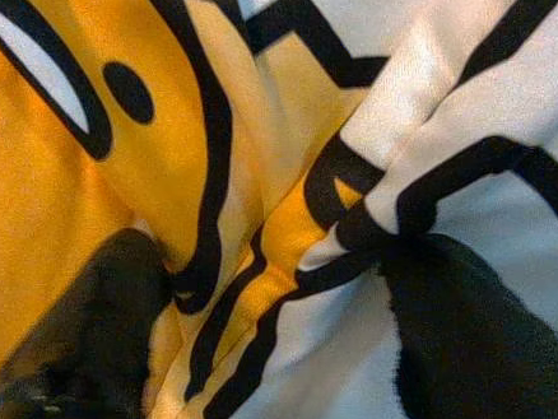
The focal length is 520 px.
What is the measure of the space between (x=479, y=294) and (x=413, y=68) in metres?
0.04

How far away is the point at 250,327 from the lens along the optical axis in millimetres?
110

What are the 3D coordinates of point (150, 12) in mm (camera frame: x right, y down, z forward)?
(-20, -30, 77)

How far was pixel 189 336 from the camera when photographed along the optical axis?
0.394 ft

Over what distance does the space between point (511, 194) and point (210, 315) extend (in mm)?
66

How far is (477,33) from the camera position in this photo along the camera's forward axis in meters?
0.08

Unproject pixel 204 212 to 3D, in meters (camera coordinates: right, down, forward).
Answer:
(-0.015, 0.001, 0.099)

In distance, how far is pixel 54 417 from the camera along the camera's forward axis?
59 millimetres

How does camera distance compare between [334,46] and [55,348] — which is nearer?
[55,348]

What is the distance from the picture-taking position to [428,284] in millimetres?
82

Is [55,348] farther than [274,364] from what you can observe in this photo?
No

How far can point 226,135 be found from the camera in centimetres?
9.2

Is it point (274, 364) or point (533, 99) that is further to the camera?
point (274, 364)

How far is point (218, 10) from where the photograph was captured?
3.13 inches

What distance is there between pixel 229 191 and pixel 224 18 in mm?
32

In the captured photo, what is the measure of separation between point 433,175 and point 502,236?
0.03m

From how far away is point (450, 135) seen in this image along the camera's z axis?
0.08m

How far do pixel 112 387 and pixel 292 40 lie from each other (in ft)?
0.20

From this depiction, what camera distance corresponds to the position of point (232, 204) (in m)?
0.10

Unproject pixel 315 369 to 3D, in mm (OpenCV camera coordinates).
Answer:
(8, 35, 113)
